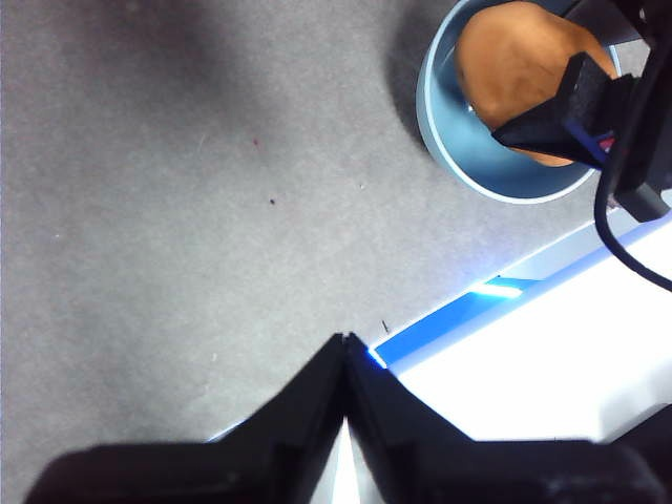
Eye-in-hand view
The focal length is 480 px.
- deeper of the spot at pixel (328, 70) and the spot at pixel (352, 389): The spot at pixel (328, 70)
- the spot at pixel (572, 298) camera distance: 13 inches
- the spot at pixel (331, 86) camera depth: 11 inches
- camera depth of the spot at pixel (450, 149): 12 inches
